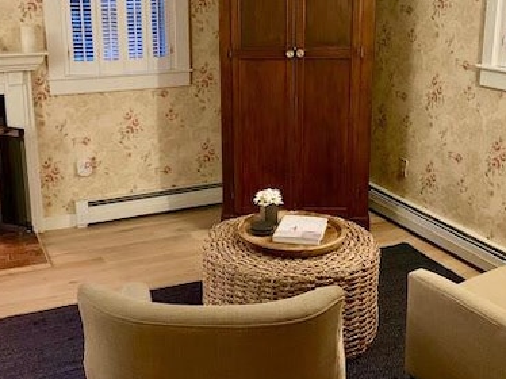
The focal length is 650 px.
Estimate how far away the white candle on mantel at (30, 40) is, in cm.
381.2
